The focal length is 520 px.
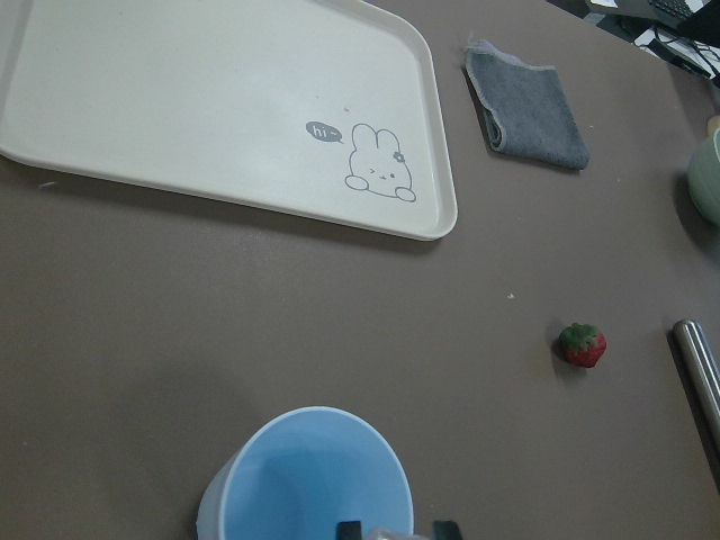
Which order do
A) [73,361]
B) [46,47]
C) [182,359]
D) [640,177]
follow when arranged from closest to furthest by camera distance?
[73,361] → [182,359] → [46,47] → [640,177]

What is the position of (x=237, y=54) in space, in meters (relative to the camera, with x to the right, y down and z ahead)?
(-0.087, -0.154, 0.369)

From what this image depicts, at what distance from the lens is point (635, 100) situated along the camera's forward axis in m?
0.652

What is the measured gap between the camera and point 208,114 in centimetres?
33.7

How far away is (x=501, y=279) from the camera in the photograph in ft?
1.331

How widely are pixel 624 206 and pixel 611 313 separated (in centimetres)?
14.3

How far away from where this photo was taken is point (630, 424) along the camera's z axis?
16.07 inches

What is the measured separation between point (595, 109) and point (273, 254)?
45.4 centimetres

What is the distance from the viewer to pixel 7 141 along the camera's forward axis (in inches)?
10.63

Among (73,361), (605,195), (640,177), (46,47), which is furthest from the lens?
(640,177)

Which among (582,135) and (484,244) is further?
(582,135)

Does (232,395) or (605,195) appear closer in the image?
(232,395)

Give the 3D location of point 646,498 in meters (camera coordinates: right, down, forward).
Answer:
(0.211, 0.167, 0.384)

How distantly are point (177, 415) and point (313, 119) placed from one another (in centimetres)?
22.5

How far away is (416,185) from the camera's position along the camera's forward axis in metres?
0.402

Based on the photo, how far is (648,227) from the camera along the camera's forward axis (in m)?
0.543

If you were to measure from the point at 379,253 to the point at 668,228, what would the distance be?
0.379 meters

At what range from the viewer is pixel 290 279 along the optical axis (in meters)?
0.318

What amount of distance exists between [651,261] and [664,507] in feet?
0.776

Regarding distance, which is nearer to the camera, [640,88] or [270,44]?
[270,44]

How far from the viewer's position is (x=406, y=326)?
34.5 cm

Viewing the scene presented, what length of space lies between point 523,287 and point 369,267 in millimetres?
140

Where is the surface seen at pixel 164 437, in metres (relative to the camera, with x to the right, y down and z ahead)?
(-0.094, 0.078, 0.250)
